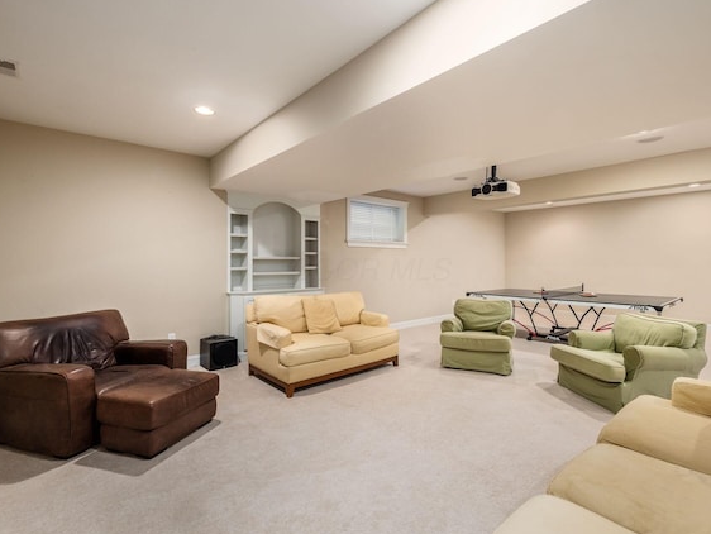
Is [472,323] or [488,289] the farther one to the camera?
[488,289]

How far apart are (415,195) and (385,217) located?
79 cm

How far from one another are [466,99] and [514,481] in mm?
2262

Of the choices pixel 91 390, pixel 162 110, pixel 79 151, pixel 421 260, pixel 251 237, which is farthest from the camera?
pixel 421 260

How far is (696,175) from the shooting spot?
3807mm

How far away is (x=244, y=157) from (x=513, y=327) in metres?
3.54

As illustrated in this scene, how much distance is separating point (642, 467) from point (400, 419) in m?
1.72

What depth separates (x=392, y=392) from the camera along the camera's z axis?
3.42 meters

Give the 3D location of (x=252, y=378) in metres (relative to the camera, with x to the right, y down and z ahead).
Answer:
(-1.15, 1.26, 3.94)

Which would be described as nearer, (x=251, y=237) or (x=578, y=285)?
(x=251, y=237)

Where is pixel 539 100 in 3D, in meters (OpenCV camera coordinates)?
(1.10, -0.99, 2.01)

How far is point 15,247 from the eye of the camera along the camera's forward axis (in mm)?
3456

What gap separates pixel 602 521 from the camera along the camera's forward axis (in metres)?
1.07

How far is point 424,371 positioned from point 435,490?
2.16 metres

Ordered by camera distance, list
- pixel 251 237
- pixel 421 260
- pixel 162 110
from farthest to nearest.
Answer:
pixel 421 260, pixel 251 237, pixel 162 110

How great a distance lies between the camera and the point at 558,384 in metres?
3.53

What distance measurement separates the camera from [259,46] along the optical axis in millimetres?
2143

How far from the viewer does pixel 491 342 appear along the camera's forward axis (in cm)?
384

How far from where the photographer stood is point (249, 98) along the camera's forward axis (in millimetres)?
2812

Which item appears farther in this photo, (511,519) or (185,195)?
(185,195)

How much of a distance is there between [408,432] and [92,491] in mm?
1992

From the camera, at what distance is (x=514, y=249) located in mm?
8412

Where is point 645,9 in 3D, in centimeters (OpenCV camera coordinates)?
(109, -96, 125)
